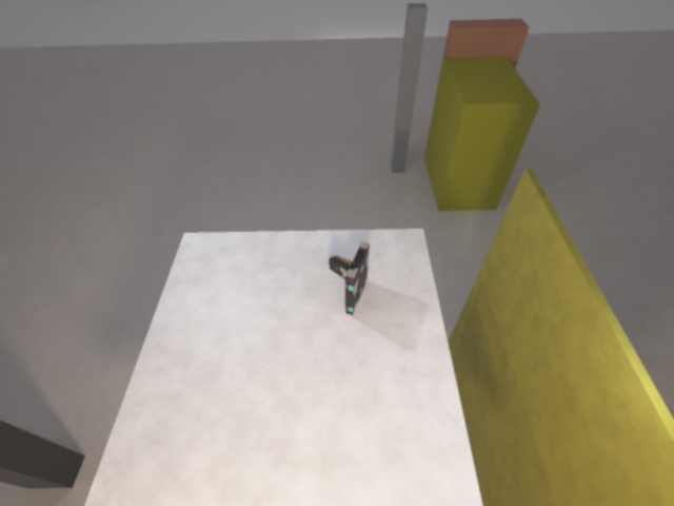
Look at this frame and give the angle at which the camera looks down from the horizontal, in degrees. 50
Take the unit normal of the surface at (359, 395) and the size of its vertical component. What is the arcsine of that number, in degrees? 90
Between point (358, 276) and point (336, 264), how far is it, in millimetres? 154
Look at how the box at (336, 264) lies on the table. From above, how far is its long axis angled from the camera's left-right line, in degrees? 41
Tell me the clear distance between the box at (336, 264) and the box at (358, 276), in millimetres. 16
